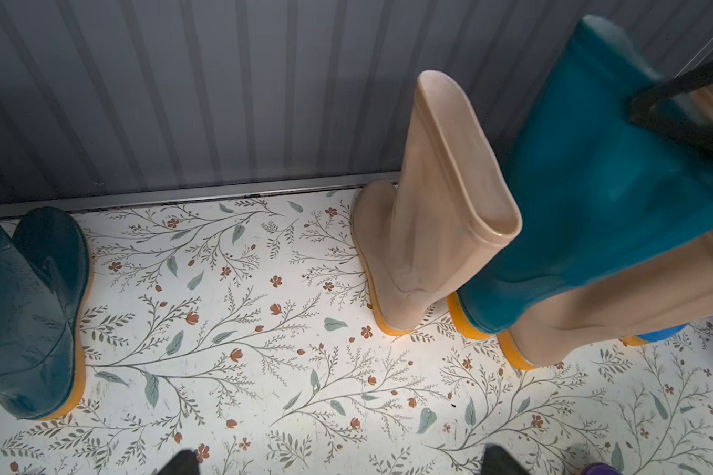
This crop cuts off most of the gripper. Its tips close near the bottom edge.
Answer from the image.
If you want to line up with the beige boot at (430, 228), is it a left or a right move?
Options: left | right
right
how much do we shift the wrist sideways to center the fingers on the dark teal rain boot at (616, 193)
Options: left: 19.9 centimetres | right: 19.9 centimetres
right: 19.9 centimetres
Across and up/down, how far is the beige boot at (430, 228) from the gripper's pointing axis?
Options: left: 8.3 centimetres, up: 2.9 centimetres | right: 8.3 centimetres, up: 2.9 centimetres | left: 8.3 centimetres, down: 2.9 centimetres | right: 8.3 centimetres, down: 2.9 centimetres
right: 8.3 centimetres, down: 2.9 centimetres
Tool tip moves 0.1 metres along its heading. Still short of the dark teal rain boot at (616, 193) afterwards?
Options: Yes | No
Yes
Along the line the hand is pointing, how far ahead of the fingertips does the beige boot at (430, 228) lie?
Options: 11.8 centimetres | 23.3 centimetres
23.3 centimetres
